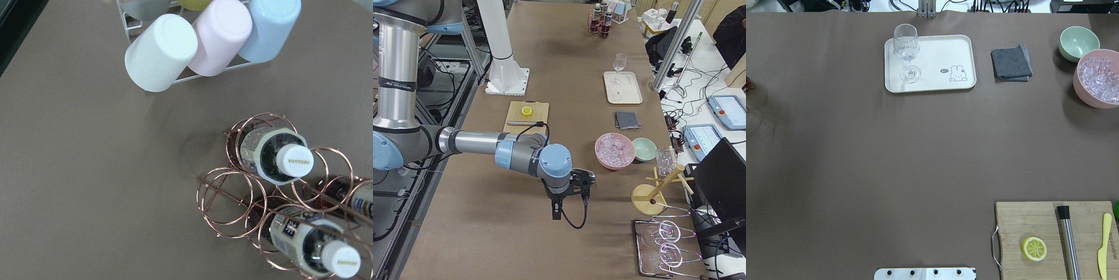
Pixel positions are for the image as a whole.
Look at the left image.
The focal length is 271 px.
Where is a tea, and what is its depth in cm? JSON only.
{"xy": [279, 156], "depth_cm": 29.8}
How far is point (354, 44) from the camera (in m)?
0.47
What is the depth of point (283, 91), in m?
0.46
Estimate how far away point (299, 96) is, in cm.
46.3
